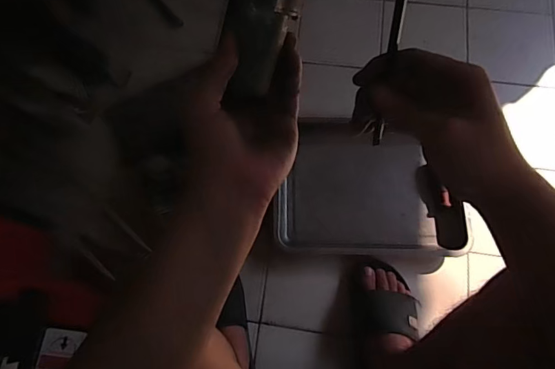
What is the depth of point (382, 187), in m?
0.827
